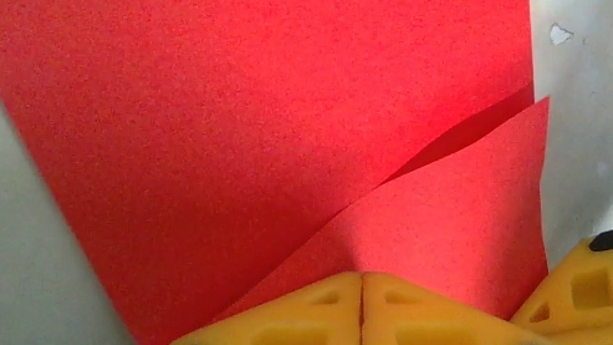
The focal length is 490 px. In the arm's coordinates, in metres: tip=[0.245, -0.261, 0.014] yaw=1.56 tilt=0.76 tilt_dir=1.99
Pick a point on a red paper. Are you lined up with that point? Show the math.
Red paper: at (243, 39)
Where the gripper would land if lowered straight down: (356, 293)
Offset right in the picture ≈ -0.024 m
Offset up in the picture ≈ 0.049 m
Picture right, in the arm's axes = (cos(yaw), sin(yaw)) = (cos(1.56), sin(1.56)) = (0.011, 1.000)
Picture up, in the arm's axes = (-sin(yaw), cos(yaw)) = (-1.000, 0.011)
Move = offset right * picture right + offset up * picture up = -0.024 * (0.011, 1.000) + 0.049 * (-1.000, 0.011) = (-0.049, -0.023) m
Target = tip + move = (0.245, -0.261) + (-0.049, -0.023) = (0.196, -0.284) m
Distance to move = sqrt((-0.049)^2 + (-0.023)^2) = 0.054 m
Lined up (within 0.02 m)? 0.054 >= 0.02, so no
